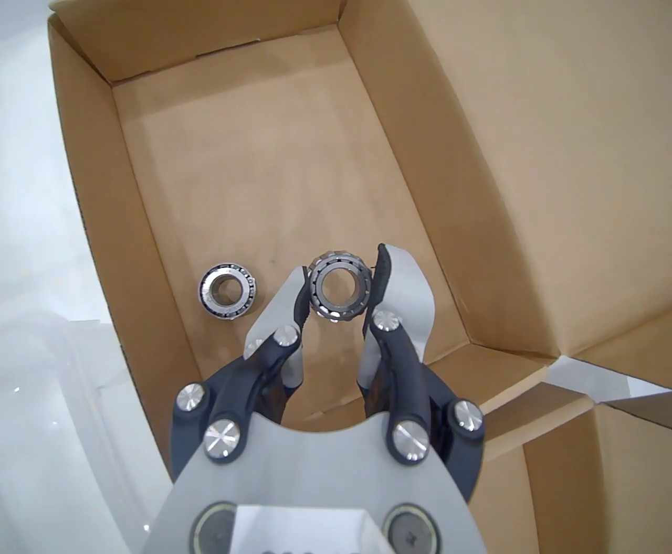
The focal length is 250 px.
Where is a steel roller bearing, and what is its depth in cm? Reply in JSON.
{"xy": [339, 311], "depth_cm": 12.1}
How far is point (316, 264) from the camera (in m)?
0.121
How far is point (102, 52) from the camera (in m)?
0.161
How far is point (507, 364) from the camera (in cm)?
14.9
